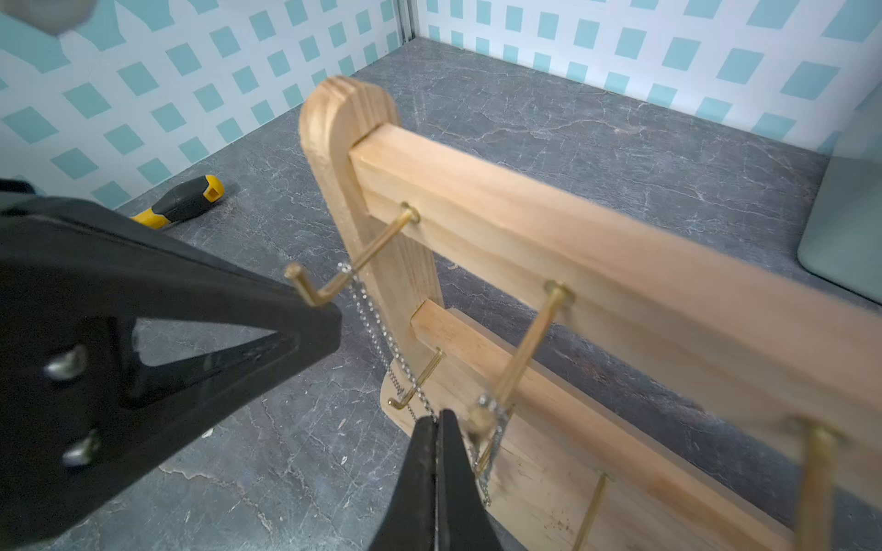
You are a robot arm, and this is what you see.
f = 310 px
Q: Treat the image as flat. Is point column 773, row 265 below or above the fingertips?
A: above
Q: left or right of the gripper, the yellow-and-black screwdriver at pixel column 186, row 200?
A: left
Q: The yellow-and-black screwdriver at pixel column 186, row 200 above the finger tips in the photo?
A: yes
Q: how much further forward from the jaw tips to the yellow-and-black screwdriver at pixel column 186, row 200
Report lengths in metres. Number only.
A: 0.273
